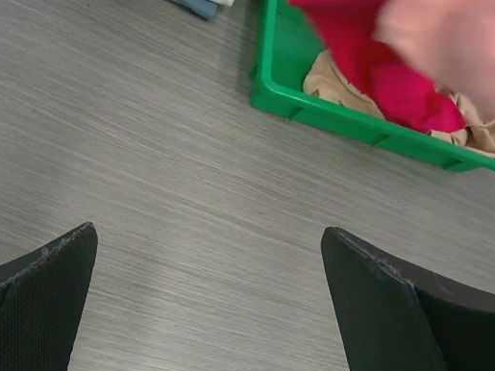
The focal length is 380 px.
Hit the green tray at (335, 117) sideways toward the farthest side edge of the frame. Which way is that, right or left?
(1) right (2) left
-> (2)
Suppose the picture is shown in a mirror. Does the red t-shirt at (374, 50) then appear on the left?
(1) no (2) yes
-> (2)
